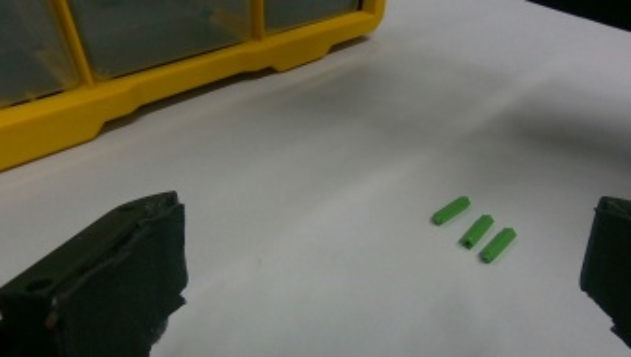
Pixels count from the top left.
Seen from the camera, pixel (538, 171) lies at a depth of 24.4 centimetres.
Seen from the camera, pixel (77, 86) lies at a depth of 23.1 centimetres.
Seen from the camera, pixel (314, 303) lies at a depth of 16.3 centimetres.
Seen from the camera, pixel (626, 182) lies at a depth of 24.1 centimetres.
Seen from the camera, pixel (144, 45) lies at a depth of 24.9 centimetres.
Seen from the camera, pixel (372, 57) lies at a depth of 35.7 centimetres.
